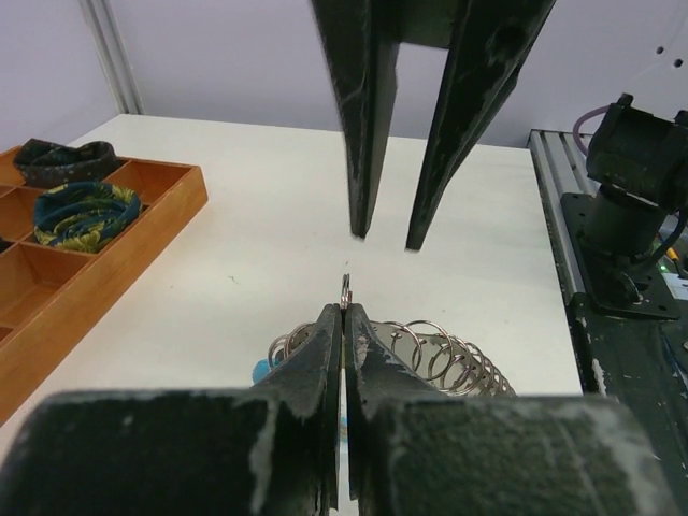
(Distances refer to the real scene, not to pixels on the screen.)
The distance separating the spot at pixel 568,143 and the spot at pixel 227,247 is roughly 530mm.
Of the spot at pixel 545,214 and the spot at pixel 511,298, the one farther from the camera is the spot at pixel 545,214.
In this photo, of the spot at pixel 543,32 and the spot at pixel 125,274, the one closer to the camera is the spot at pixel 125,274.
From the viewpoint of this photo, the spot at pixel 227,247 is 445mm away.
